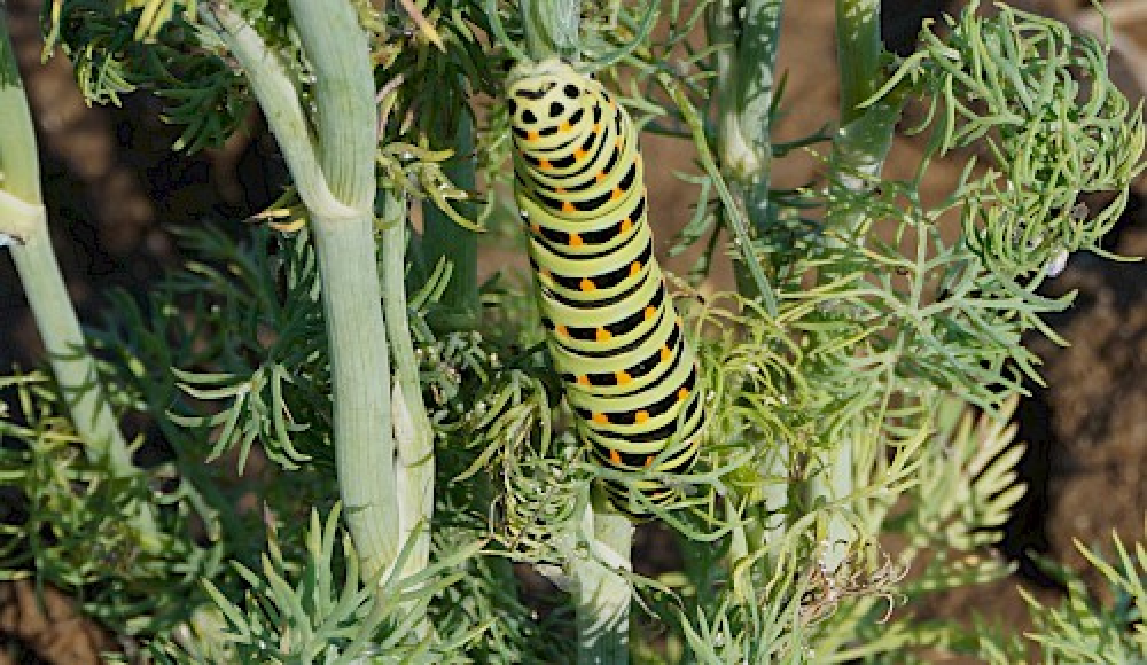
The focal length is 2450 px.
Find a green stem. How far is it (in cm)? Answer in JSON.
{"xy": [409, 400], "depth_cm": 22.7}
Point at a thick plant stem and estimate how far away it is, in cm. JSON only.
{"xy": [359, 388], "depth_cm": 21.6}
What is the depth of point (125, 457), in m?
0.292
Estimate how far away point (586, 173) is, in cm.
20.5
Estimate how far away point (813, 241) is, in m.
0.258
